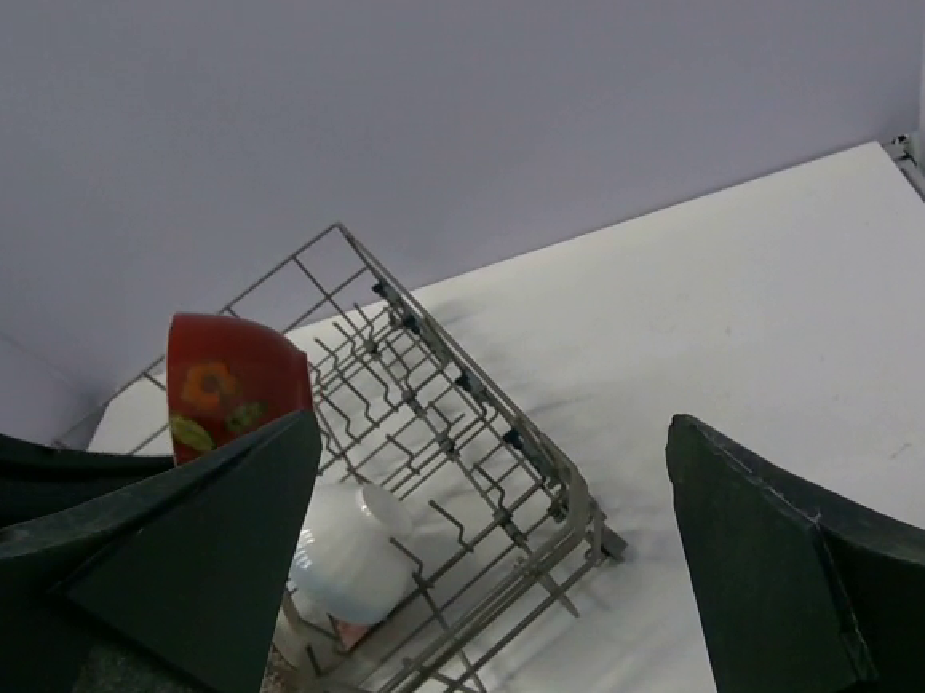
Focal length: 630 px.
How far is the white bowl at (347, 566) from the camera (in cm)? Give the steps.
Real size: about 9.9 cm
Edges: (339, 618), (375, 487)
Size in the image = sqrt((375 - 339)^2 + (618 - 487)^2) = 136 px
Depth = focal length * real size / size in the image = 630 * 9.9 / 136 = 45.9 cm
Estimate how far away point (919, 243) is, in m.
0.577
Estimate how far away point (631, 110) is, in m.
0.647
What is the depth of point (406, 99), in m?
0.628
